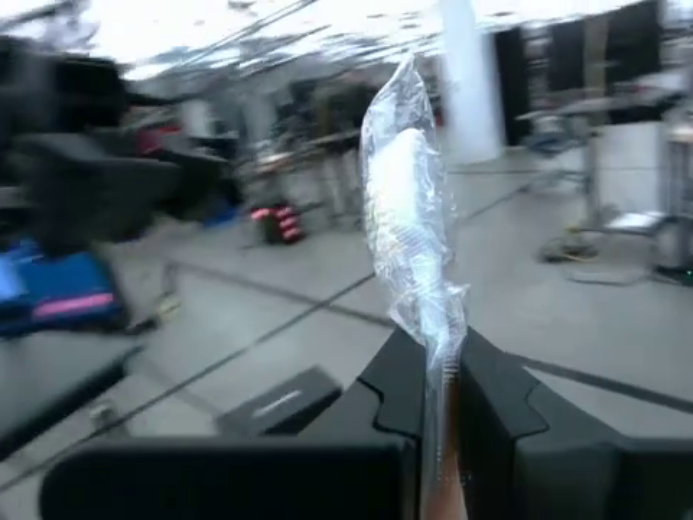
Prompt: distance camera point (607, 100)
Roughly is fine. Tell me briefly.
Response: Point (607, 100) is at a depth of 292 cm.

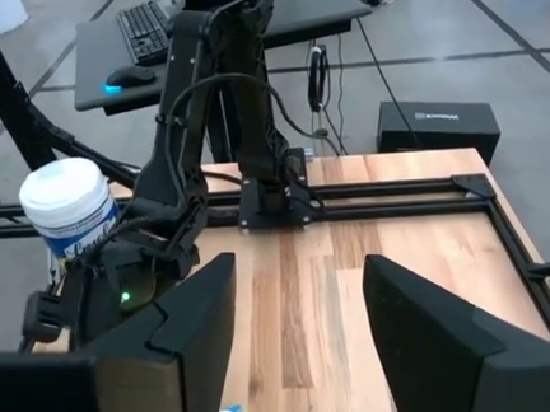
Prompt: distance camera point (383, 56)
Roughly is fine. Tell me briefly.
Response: Point (383, 56) is at a depth of 304 cm.

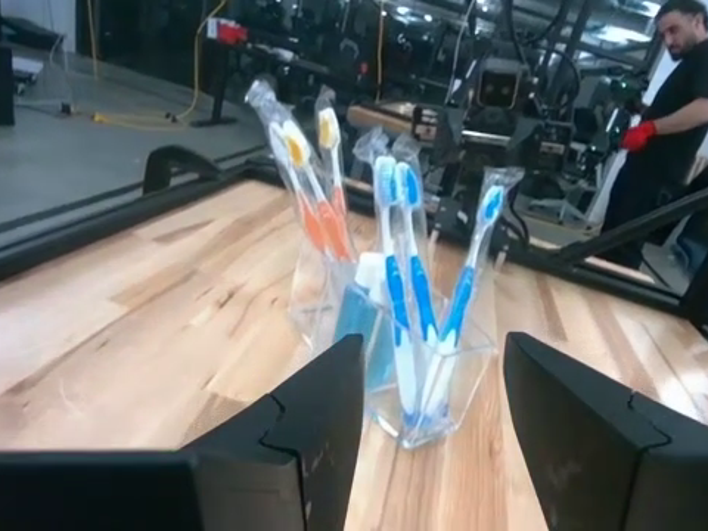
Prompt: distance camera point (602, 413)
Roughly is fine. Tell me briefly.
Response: Point (602, 413) is at a depth of 6 cm.

